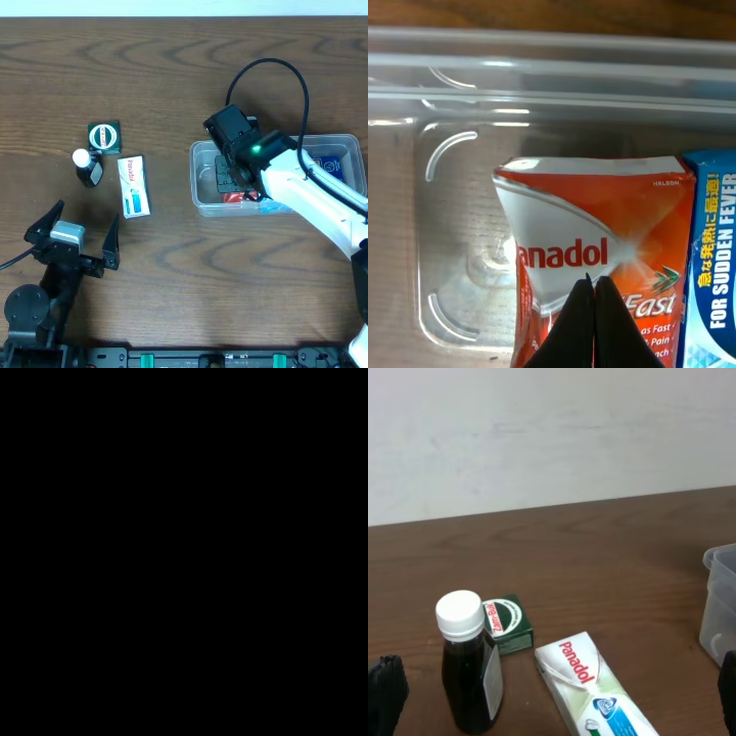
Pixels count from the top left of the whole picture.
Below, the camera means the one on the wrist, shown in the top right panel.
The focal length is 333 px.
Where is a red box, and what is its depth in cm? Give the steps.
Position in the image: (607, 225)
Endpoints: (516, 262), (685, 262)
Span in the image = 685 - 516 = 169 px
True span ≈ 5.9 cm
Depth = focal length * true span / span in the image = 333 * 5.9 / 169 = 11.6 cm
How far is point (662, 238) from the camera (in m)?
0.12
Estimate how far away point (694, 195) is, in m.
0.12
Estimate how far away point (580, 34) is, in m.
0.14
